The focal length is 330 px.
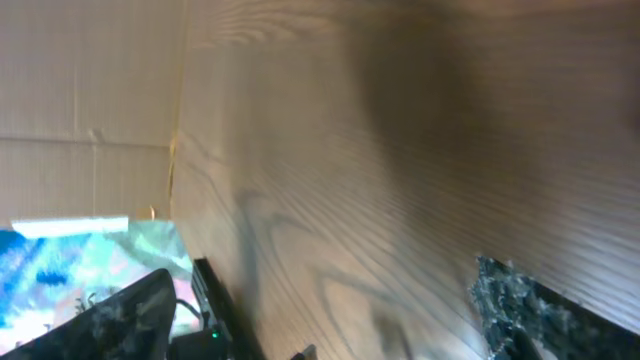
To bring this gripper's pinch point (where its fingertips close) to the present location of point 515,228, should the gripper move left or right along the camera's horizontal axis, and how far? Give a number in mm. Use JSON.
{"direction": "right", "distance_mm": 97}

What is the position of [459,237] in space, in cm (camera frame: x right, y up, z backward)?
(8.0, -3.3, -18.2)

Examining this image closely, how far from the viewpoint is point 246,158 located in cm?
44.1

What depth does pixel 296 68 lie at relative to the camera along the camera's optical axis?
0.332 metres

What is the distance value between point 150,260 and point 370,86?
914 mm

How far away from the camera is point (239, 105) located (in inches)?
18.42

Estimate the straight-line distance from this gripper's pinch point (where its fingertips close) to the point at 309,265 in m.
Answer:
0.222

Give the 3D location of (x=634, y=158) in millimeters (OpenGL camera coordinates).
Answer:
(121, 8, -122)

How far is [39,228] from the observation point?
0.760 meters

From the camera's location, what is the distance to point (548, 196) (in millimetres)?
146

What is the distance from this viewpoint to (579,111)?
13.6 centimetres

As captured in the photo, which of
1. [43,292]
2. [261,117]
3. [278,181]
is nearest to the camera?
[278,181]

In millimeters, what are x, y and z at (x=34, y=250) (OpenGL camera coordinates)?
(-683, -174, -776)

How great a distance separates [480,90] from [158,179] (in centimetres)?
86.6

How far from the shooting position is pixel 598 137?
5.16 inches

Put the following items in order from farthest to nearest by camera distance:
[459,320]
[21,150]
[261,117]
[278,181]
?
[21,150]
[261,117]
[278,181]
[459,320]

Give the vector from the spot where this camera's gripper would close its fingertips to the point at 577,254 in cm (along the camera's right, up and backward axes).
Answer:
(11.1, 0.2, -4.2)

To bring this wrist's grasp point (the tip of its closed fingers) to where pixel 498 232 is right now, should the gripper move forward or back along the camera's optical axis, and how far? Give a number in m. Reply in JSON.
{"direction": "forward", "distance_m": 0.069}

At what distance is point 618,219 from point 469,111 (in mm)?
82

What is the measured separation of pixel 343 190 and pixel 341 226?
3.0 centimetres

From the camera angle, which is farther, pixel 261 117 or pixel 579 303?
pixel 261 117

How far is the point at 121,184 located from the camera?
82.5cm

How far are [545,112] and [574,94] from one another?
0.012 m

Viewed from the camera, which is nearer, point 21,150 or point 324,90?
point 324,90

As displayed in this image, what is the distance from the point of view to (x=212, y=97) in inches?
22.72

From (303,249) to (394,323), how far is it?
122mm

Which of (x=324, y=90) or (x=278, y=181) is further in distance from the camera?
(x=278, y=181)
